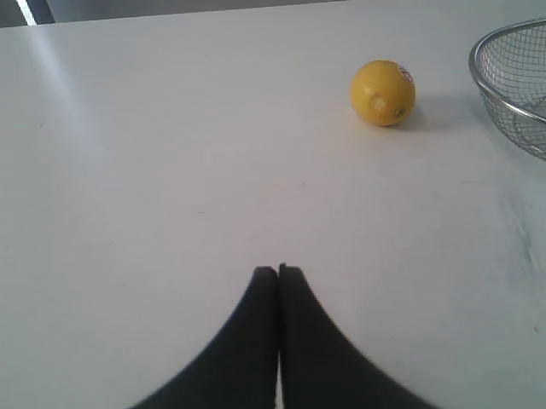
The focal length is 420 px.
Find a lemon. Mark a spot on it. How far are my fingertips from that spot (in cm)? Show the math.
Where the fingertips would meet: at (278, 297), depth ≈ 12.0 cm
Lemon: at (381, 85), depth ≈ 36.4 cm
Forward = object depth - fingertip depth = 36.4 - 12.0 = 24.4 cm
Right of the fingertips ≈ 9.3 cm
Down from the fingertips ≈ -11.8 cm
Total distance = √(forward² + right² + down²) = √(24.4² + 9.3² + (-11.8)²) = 28.7 cm
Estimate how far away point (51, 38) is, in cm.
61.8
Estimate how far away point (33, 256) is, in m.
0.300
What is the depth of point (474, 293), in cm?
25.7
